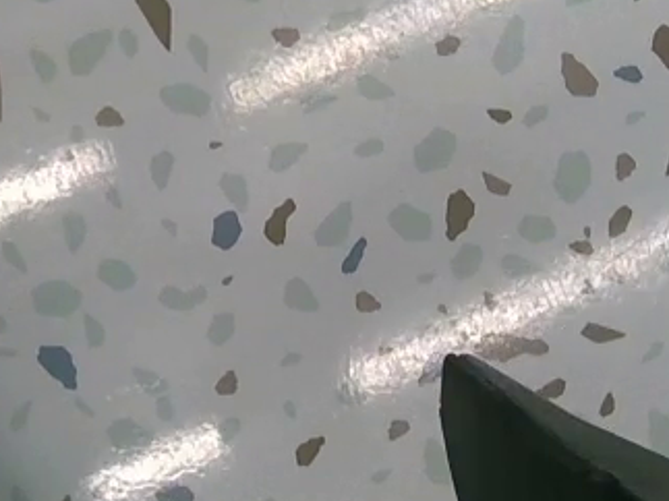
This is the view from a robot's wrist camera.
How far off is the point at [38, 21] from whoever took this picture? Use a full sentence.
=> The estimated depth of the point at [38, 21] from the camera is 31 centimeters.
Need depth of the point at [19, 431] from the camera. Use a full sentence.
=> Looking through the camera, the point at [19, 431] is about 32 centimeters away.
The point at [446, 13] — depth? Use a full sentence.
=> The point at [446, 13] sits 33 centimeters from the camera.
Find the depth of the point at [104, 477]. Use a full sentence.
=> As far as I can tell, the point at [104, 477] is 33 centimeters from the camera.
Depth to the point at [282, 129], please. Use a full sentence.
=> Seen from the camera, the point at [282, 129] lies at a depth of 33 centimeters.
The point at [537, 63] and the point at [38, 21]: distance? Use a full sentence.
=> The real-world distance between the point at [537, 63] and the point at [38, 21] is approximately 20 centimeters.
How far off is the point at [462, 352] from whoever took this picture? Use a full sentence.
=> The image puts the point at [462, 352] at a depth of 35 centimeters.
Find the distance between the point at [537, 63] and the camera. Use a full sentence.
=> As far as I can tell, the point at [537, 63] is 34 centimeters from the camera.
